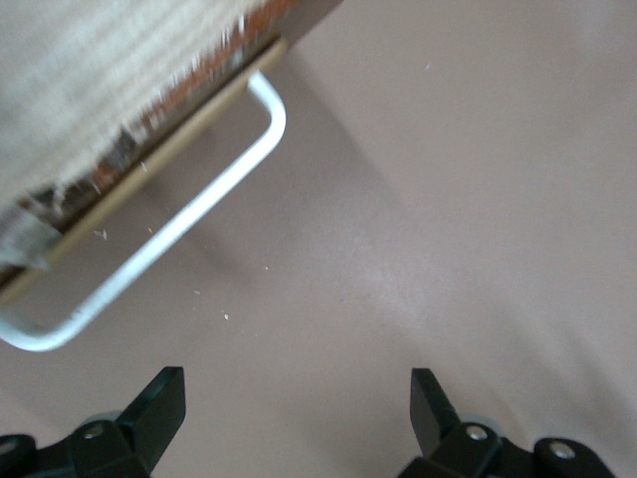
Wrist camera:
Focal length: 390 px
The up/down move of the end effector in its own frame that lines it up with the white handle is 22 mm up.
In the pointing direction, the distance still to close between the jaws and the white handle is 8 mm.
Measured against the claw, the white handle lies left.
